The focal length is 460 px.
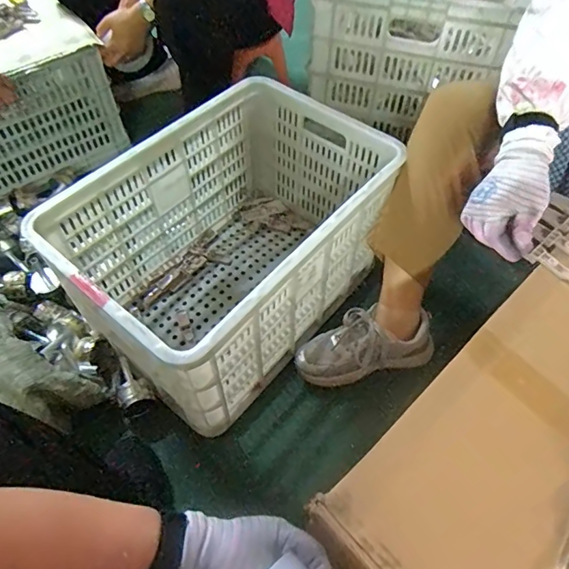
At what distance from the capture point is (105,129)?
3.898ft

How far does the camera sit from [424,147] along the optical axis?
74.6cm

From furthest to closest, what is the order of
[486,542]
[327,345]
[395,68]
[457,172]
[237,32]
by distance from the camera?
[237,32] → [395,68] → [327,345] → [457,172] → [486,542]

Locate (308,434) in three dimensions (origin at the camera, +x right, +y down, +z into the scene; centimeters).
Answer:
(4.5, 27.6, 84.1)

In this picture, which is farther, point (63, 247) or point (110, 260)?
point (110, 260)

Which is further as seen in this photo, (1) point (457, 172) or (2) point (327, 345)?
(2) point (327, 345)

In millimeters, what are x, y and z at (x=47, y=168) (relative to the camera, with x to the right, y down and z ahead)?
(-612, -299, 1178)

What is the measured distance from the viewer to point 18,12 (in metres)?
1.13

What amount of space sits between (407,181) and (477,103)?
153mm

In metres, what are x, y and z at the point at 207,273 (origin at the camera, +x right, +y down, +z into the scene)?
(-0.163, -0.022, 0.968)

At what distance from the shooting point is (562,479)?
437 mm

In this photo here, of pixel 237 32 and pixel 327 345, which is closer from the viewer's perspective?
pixel 327 345

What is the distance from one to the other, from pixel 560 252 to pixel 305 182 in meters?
0.55

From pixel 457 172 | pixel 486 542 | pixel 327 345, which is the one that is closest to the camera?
pixel 486 542

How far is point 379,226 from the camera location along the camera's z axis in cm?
80.7

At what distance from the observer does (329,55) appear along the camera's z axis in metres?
1.07

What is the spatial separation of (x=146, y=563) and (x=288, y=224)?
793mm

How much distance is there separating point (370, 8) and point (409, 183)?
0.44m

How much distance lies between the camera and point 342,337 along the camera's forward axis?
0.82m

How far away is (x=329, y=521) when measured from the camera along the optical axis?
1.348 feet

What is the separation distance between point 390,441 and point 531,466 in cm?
13.8

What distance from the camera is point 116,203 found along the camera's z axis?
79.6 cm

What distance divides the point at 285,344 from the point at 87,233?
0.40 meters
